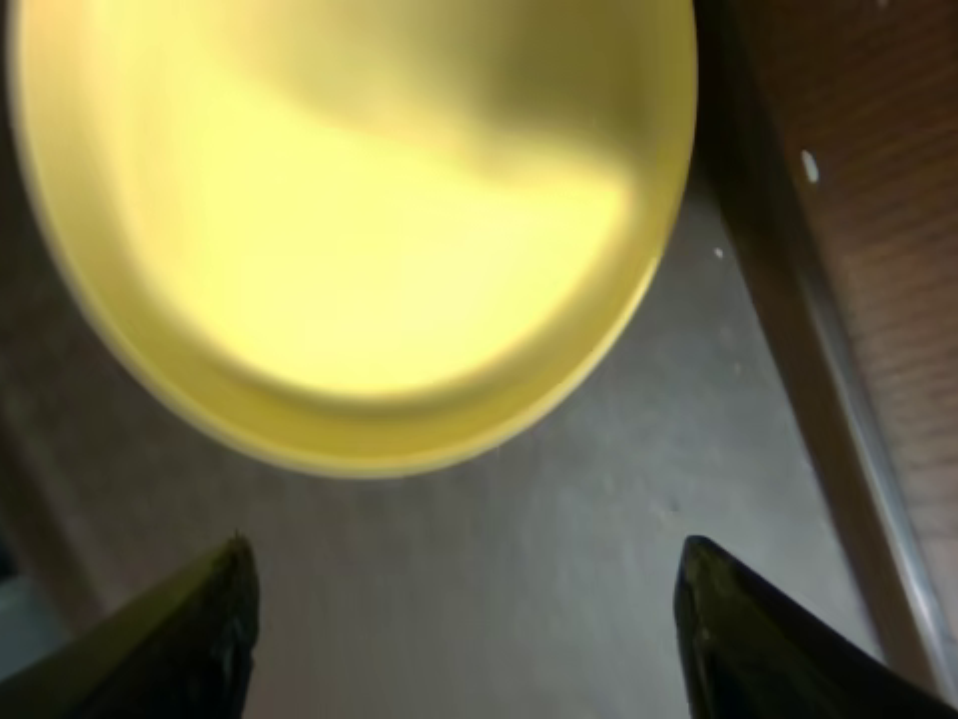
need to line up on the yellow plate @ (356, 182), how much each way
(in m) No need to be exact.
left: 0.03, up: 0.04
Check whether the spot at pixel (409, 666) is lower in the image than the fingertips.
yes
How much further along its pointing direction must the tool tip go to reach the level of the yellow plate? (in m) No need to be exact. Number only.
0.11
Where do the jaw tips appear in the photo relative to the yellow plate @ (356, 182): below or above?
below
